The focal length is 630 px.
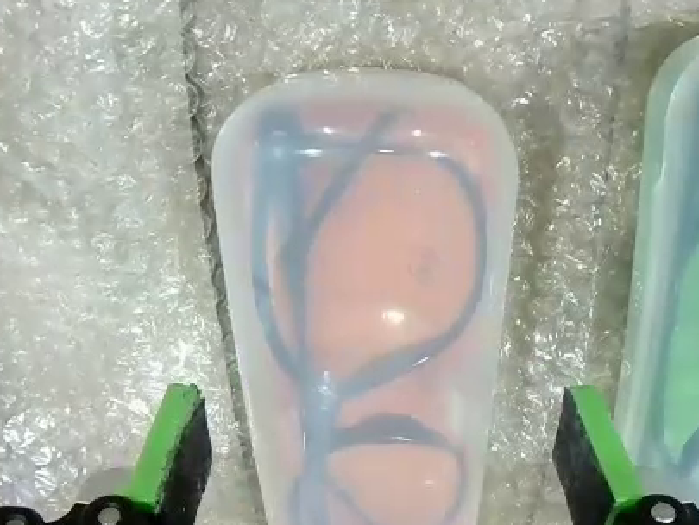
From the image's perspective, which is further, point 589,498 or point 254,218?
point 254,218

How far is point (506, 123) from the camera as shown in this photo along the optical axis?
0.131m

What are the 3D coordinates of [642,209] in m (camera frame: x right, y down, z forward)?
(0.062, -0.011, 0.123)

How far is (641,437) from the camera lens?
138mm

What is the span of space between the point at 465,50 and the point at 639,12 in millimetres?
39

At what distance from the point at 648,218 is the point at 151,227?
11.6 centimetres

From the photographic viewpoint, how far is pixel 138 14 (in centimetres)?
12.8

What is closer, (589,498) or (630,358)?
(589,498)

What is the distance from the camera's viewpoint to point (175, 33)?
0.425 ft

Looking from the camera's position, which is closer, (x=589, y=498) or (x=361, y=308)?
(x=589, y=498)

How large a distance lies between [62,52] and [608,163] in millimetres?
130

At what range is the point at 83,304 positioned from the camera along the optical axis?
0.538 feet

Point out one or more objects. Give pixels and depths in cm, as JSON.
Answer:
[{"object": "pink case", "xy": [365, 342], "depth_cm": 15.6}]

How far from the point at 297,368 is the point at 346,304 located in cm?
2.3

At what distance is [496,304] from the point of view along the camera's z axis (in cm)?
14.9

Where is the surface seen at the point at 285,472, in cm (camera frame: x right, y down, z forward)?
(-1.9, 6.2, 17.6)

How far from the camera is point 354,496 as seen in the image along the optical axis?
0.178 m

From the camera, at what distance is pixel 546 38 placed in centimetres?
12.2
